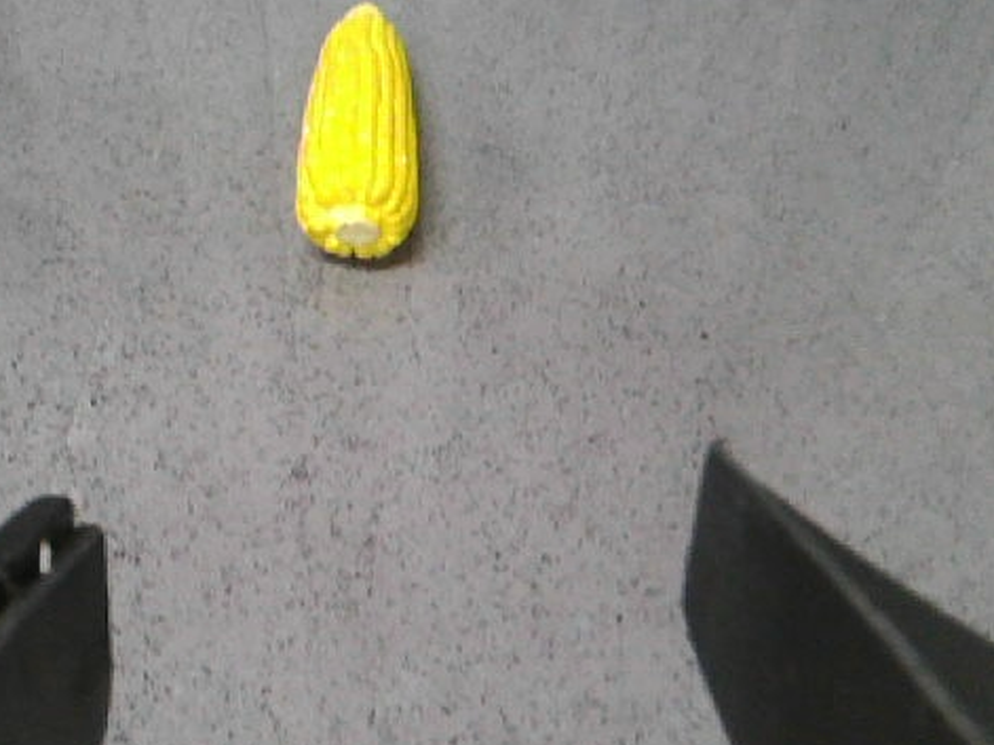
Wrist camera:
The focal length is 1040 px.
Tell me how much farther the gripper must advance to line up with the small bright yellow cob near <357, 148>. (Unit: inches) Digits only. 12.8
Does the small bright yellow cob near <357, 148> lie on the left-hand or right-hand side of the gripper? left
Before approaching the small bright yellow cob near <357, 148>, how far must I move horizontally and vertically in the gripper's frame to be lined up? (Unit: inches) 0.4 to the left; 1.2 down
